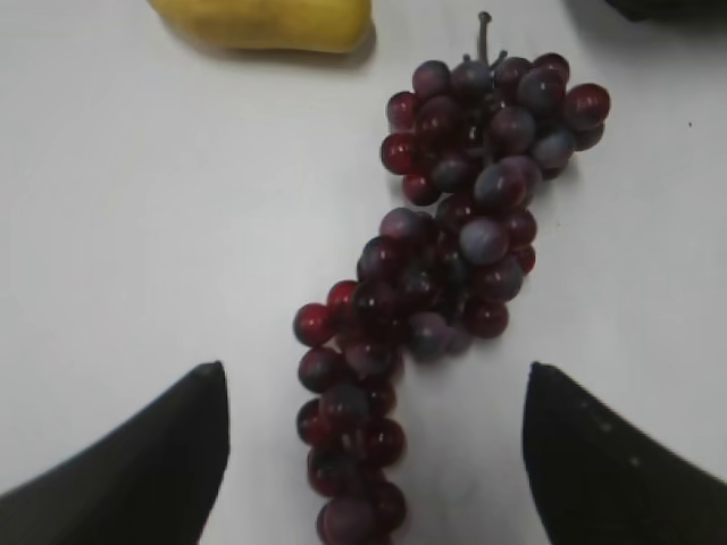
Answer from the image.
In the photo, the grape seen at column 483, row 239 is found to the right of the gripper.
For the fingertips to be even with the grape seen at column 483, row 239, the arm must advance 4.8 in.
